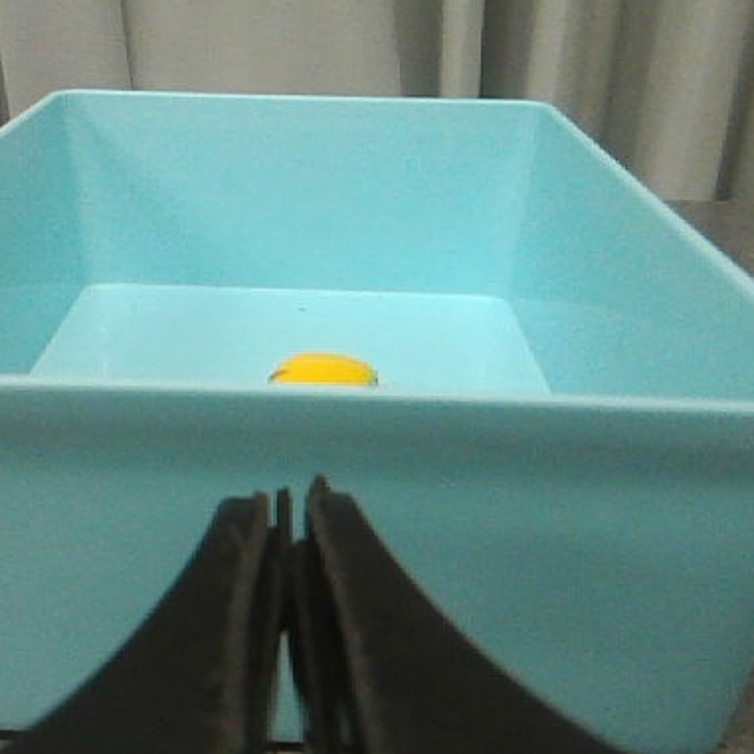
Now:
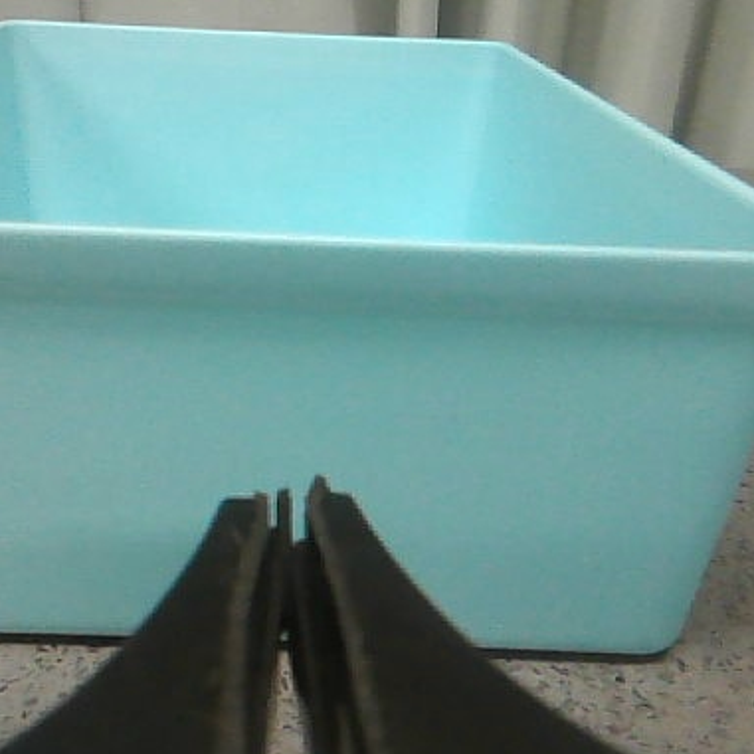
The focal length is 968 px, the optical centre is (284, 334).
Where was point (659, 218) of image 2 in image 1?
[699, 318]
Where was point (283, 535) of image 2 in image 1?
on the gripper
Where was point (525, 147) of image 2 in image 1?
[568, 213]
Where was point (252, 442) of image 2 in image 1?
hidden
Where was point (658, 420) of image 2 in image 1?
[694, 550]
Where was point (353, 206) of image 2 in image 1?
[397, 260]
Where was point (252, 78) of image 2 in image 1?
[297, 138]
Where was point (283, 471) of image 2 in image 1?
hidden
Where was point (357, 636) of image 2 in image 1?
on the gripper
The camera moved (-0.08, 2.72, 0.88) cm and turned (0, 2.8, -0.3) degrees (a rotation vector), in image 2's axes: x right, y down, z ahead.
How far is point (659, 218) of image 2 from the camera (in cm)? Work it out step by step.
Same point in image 1: (699, 318)
Lens distortion: small
Corrected for the turn = (699, 318) rotated by (0, -2.8, 0.3) degrees = (644, 320)
Parallax in y = 320 − 218 = 102 px
Pixels from centre = 320 − 334 = -14 px
Depth = (focal length × move down − pixels from centre × move ahead) / parallax = (968 × 2.72 − (-14) × 0.88) / 102 = (2632.96 − (-12.32)) / 102 = 2645.28 / 102 = 25.9 cm
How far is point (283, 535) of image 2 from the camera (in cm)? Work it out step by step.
Same point in image 1: it moves with the camera, so can't triangulate
Depth ≈ 12.1 cm
